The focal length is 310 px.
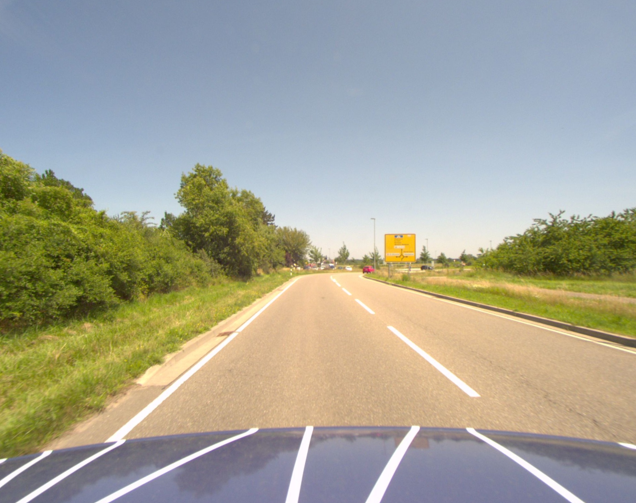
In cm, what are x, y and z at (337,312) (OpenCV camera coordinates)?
(65, 215, 1080)

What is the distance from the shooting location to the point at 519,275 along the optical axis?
1575 inches

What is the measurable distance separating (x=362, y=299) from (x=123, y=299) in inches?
386

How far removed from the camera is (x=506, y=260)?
35908mm

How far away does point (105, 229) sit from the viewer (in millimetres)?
11711

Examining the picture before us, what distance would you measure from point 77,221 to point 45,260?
4.20 m

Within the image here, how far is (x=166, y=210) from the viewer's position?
3400 centimetres

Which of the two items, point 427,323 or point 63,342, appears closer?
point 63,342

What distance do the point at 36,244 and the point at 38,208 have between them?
210cm

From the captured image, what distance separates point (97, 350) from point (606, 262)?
40.1 m

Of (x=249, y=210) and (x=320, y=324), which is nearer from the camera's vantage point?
(x=320, y=324)

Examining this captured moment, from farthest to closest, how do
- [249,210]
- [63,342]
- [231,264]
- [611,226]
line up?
[611,226]
[249,210]
[231,264]
[63,342]

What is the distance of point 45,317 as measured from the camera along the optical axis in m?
6.84

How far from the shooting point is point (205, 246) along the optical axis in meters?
26.4

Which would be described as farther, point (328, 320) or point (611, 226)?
point (611, 226)

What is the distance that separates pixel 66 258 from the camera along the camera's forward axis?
7.83 m

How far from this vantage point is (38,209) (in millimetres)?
8974

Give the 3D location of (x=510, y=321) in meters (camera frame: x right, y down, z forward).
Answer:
(5.69, 2.09, 9.38)

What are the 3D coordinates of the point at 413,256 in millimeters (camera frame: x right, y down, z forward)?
(9936, 619, 33269)

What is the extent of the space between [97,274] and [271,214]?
55024 millimetres

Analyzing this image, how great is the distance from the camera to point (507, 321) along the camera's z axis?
30.9ft

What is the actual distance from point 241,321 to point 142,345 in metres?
3.40

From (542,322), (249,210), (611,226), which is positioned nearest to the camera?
(542,322)
